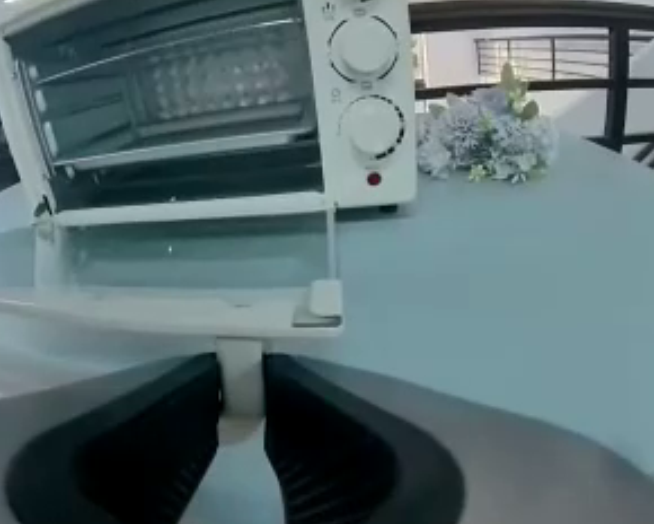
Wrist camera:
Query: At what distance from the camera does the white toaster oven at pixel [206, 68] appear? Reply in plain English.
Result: Measured from the camera, the white toaster oven at pixel [206, 68] is 17.2 in away.
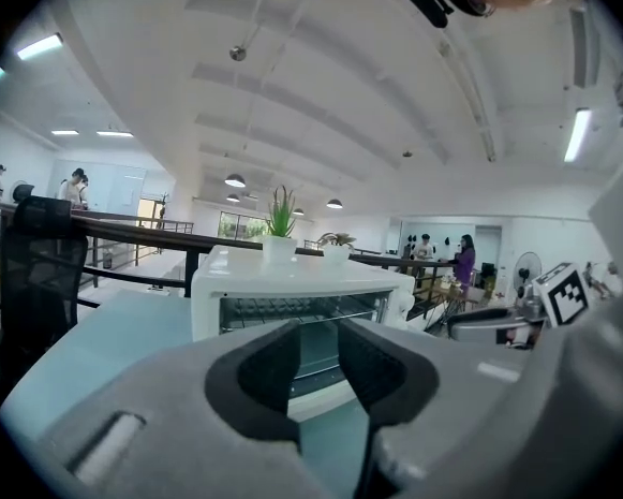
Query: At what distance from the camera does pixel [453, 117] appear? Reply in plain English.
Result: Measured from the camera, pixel [453, 117] is 70.6 in away.
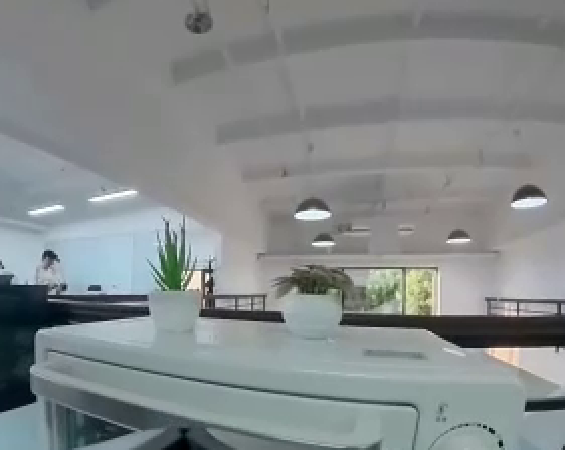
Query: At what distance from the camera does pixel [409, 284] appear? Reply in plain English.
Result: Measured from the camera, pixel [409, 284] is 236.5 in away.
